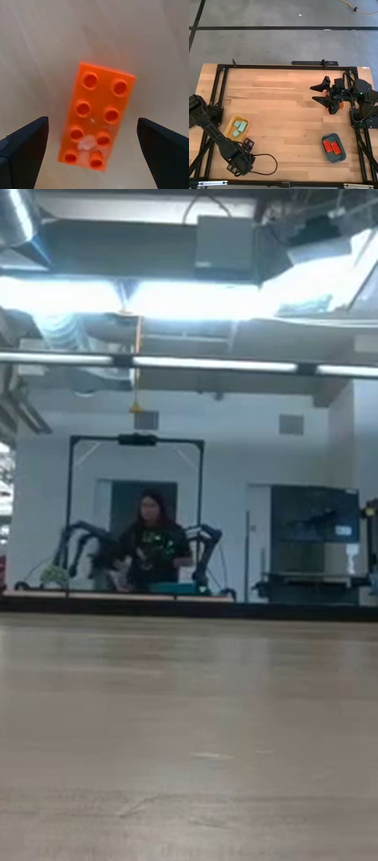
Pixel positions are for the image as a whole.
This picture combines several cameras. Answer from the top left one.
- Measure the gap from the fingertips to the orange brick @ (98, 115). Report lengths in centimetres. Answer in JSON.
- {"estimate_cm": 0.8}
